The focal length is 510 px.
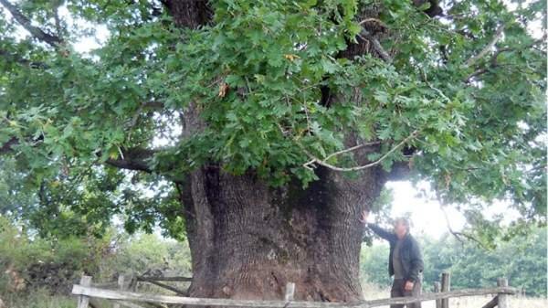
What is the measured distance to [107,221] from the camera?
10648 millimetres

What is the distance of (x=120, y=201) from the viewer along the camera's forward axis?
10.6 meters

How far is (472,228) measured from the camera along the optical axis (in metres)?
11.1

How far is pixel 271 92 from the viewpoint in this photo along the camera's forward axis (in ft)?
12.3

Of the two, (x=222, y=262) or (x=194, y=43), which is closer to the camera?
(x=194, y=43)

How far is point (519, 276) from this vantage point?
2745 centimetres

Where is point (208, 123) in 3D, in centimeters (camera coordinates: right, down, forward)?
(-74, -34, 575)

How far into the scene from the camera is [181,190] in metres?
8.55

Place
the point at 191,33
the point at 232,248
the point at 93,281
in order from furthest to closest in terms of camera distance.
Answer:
the point at 93,281
the point at 232,248
the point at 191,33

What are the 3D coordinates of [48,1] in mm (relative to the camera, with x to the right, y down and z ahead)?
(-3063, -2075, 6914)

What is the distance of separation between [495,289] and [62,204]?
8.48 m

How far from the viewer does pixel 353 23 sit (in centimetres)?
373

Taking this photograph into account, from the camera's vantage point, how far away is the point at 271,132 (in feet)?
14.8

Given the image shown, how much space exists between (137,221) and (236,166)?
5564 mm

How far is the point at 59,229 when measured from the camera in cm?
1041

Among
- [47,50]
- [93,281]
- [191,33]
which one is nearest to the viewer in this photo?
[191,33]

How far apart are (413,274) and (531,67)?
10.7 feet

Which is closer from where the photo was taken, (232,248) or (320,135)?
(320,135)

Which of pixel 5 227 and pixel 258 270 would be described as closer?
pixel 258 270

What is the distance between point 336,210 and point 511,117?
2.32m

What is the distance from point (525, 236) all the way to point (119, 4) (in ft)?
30.5

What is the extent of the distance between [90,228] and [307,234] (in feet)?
23.3

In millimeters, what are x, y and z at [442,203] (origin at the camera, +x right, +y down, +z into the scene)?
(2356, 690, 7105)
